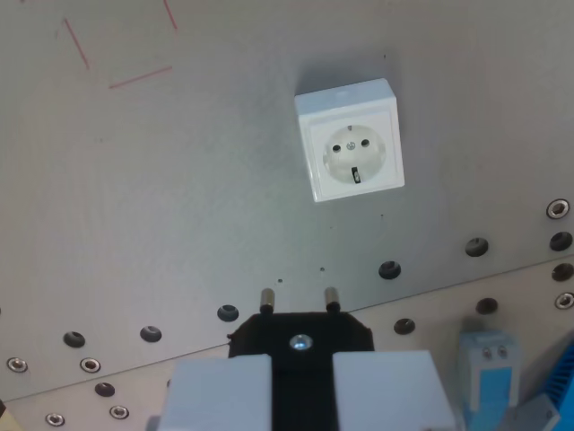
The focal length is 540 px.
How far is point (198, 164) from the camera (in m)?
0.398
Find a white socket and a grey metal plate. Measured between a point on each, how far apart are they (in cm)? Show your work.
White socket: pixel (347, 123), depth ≈ 33.3 cm
Grey metal plate: pixel (156, 202), depth ≈ 41.1 cm
Difference in the image plane ≈ 14.4 cm
Depth difference = 41.1 - 33.3 = 7.8 cm
Distance = √(difference in the image plane² + depth difference²) = √(14.4² + 7.8²) = 16.4 cm
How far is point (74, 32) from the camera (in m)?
0.354
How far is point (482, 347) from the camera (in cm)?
44.5
